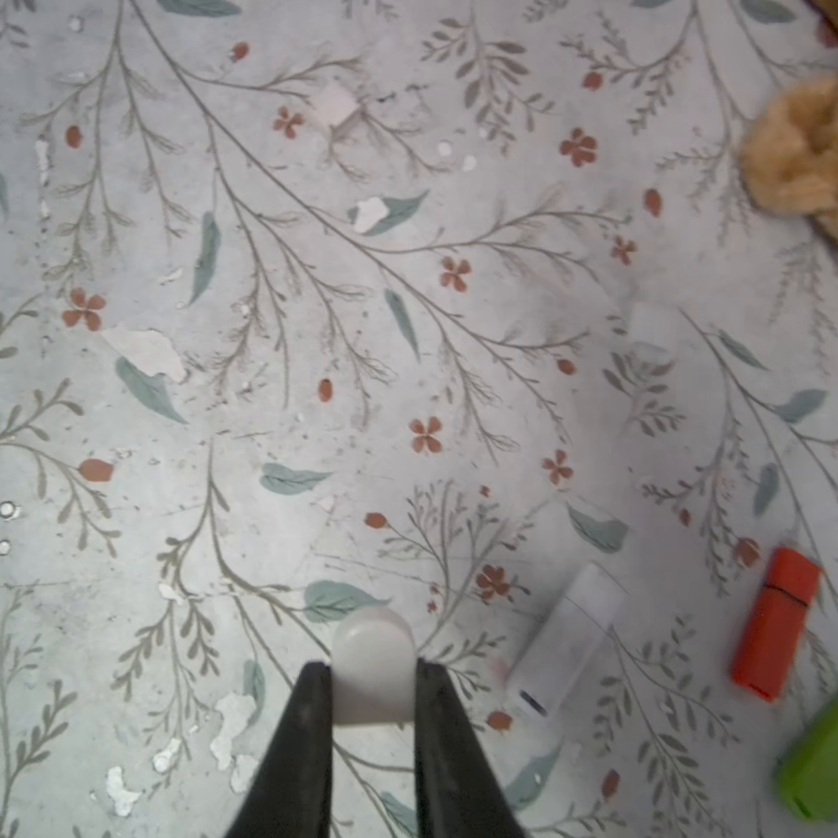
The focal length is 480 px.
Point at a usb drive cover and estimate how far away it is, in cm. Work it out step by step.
Location: (372, 673)
Opposite edges: (331, 667), (416, 665)
Apparent size = √((416 - 331)² + (667 - 665)²) = 85 px
Real size ≈ 1.6 cm
Depth = focal length × real size / apparent size = 480 × 1.6 / 85 = 9.0 cm
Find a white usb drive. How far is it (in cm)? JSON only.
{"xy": [565, 642], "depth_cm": 17.5}
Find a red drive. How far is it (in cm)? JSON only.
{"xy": [773, 624], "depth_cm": 18.9}
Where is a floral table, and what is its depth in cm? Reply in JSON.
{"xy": [138, 460], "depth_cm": 17.1}
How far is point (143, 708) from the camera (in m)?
0.163
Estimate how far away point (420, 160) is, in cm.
19.7
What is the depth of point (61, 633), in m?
0.162
